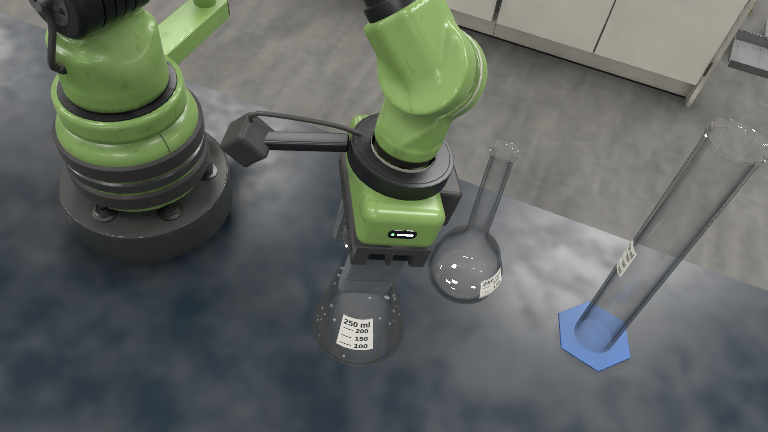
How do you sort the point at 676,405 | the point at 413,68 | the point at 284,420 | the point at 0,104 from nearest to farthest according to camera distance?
1. the point at 413,68
2. the point at 284,420
3. the point at 676,405
4. the point at 0,104

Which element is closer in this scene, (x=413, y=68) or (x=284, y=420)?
(x=413, y=68)

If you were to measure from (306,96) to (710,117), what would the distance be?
142.3 centimetres

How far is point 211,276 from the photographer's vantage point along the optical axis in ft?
2.15

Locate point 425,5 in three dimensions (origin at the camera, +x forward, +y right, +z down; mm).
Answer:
(321, 22, -110)

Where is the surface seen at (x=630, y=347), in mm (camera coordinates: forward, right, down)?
(647, 259, 138)

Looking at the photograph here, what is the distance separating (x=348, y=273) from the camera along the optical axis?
445 mm

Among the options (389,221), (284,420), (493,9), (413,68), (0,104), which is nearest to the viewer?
(413,68)

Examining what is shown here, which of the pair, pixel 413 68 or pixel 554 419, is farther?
pixel 554 419

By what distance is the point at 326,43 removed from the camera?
7.385 feet

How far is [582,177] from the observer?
6.355 ft

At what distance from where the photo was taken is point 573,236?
736 mm

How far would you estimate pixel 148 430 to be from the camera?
54.9cm

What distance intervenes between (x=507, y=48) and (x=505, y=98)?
0.30 metres

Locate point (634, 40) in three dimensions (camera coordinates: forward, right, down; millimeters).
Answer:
(2093, 850, -596)

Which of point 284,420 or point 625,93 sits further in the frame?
point 625,93

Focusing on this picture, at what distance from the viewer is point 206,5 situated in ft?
2.33

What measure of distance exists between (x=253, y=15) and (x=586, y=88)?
1.26 meters

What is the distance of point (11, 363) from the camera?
57.5 centimetres

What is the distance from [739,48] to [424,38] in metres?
2.64

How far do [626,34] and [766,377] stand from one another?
1.70 metres

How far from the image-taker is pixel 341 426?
567mm

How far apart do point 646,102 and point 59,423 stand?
2147 millimetres
